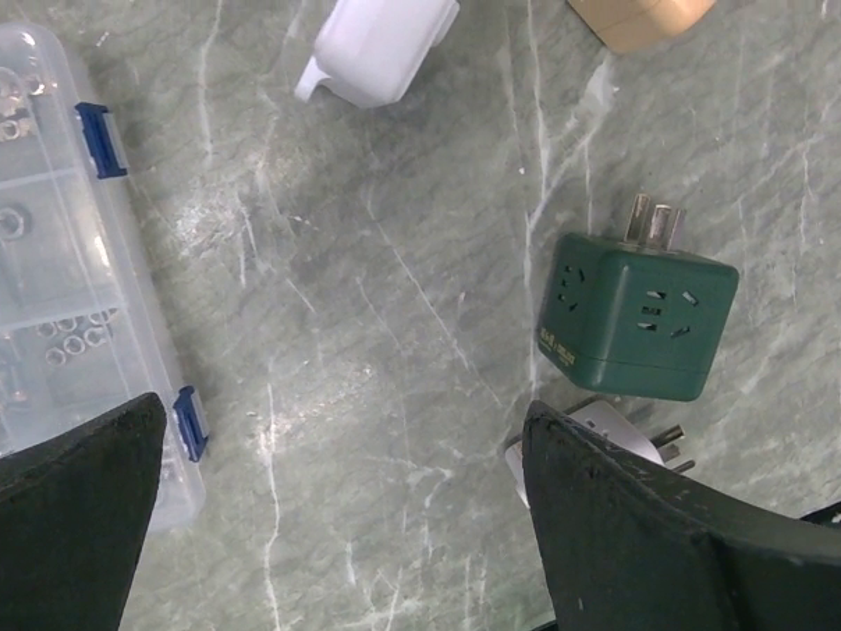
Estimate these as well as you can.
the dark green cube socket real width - 2.8 in
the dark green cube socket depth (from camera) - 9.0 in
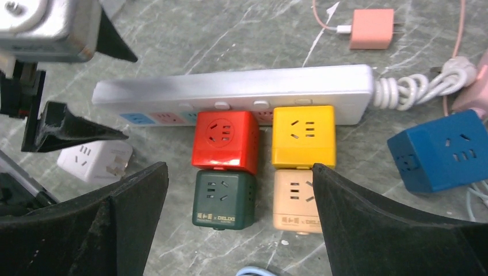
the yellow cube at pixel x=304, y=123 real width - 2.3 in
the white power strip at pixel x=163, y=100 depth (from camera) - 10.4 in
